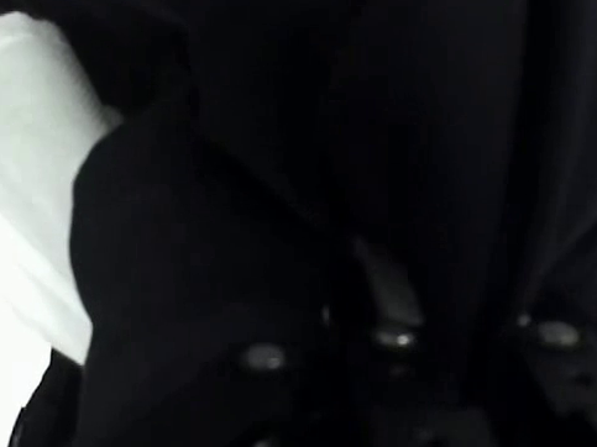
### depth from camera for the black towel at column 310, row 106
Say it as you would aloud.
seventeen centimetres

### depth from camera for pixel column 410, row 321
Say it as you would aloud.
fourteen centimetres

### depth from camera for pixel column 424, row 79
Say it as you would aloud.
fifteen centimetres

